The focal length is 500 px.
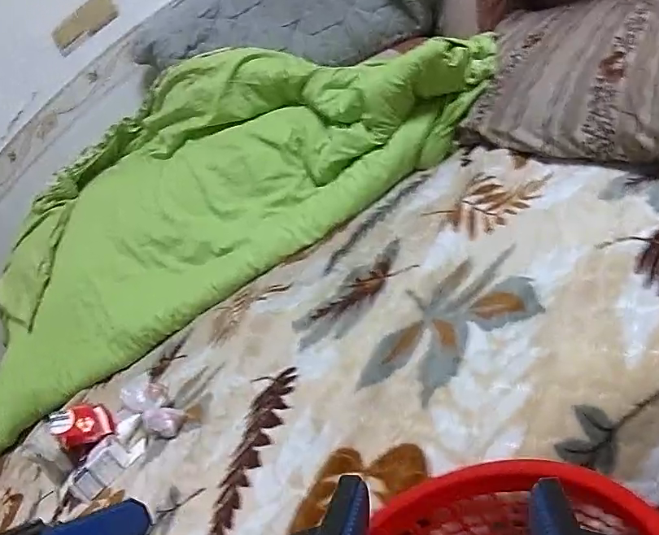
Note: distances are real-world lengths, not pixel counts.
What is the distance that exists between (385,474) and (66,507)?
49.6 centimetres

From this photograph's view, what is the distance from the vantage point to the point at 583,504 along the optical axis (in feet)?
0.66

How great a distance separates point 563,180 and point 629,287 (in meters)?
0.22

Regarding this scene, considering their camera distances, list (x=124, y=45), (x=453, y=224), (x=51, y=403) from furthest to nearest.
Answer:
(x=124, y=45) > (x=51, y=403) > (x=453, y=224)

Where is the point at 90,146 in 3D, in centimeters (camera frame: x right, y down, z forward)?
(-56.2, -29.4, 104.3)

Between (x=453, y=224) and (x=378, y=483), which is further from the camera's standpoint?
(x=453, y=224)

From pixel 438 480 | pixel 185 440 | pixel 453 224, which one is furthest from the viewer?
pixel 453 224

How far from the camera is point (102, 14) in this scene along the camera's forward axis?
41.61 inches

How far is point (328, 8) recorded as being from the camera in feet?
3.24

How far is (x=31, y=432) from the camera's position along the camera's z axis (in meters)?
0.89

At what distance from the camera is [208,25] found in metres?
0.98

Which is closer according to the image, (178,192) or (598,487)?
(598,487)

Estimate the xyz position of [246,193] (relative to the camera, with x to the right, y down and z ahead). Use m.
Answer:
(-0.154, -0.137, 0.897)

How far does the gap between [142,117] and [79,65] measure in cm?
26.4

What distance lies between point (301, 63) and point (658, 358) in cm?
82.7

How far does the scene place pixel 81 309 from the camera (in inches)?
34.84

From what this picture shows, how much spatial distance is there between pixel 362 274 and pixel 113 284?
0.55m

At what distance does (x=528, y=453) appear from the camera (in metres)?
0.26

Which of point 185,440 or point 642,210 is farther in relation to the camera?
point 185,440

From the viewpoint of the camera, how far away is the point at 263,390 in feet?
1.56

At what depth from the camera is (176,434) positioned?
518 mm

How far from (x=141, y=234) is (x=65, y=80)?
571mm

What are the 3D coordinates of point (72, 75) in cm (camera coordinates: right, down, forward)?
(-67.8, -51.0, 109.5)
